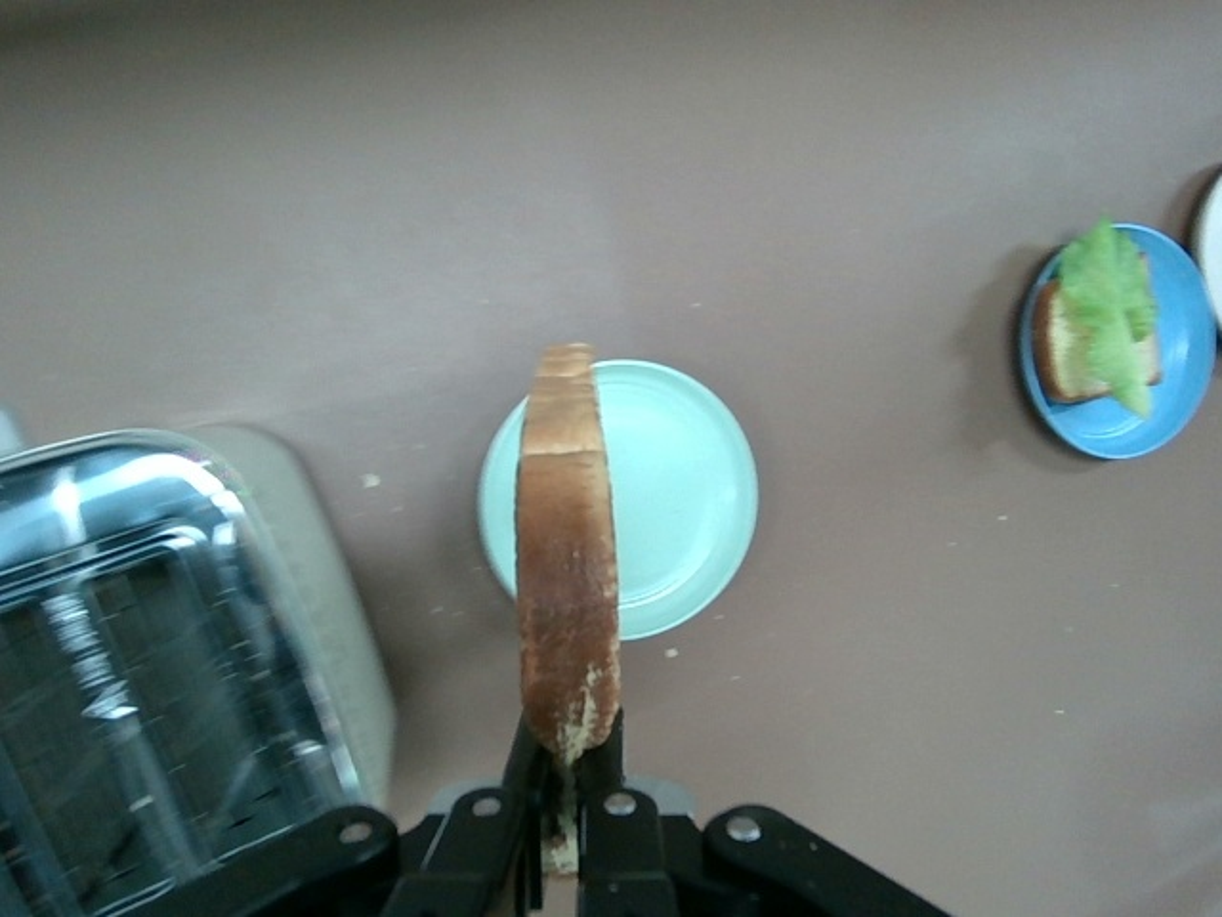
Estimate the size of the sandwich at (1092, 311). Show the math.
True size: about 13.1 cm
Edges: (1086, 233), (1100, 397)
Apparent size = sqrt((1100 - 1086)^2 + (397 - 233)^2) = 165 px
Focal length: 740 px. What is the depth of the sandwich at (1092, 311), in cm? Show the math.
Distance = focal length * true size / apparent size = 740 * 13.1 / 165 = 58.8 cm
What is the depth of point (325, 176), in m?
0.48
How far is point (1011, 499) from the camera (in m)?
0.63
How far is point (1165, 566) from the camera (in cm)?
67.7
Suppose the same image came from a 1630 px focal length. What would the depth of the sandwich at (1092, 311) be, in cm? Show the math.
Distance = focal length * true size / apparent size = 1630 * 13.1 / 165 = 129.4 cm
